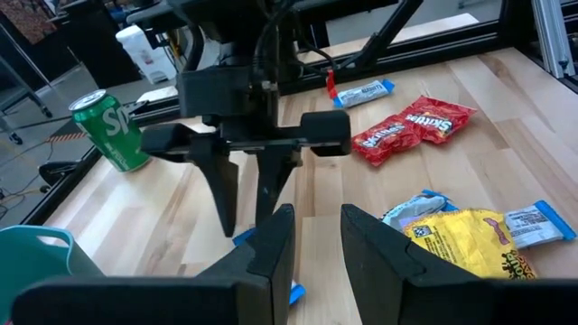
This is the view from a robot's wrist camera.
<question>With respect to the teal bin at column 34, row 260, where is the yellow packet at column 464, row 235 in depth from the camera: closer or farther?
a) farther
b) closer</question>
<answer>b)</answer>
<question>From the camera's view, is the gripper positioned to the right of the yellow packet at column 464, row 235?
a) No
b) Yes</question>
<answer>a)</answer>
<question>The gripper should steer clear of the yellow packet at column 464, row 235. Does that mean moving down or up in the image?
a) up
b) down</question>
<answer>a)</answer>
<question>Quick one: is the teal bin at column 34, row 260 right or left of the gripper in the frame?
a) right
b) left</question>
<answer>b)</answer>
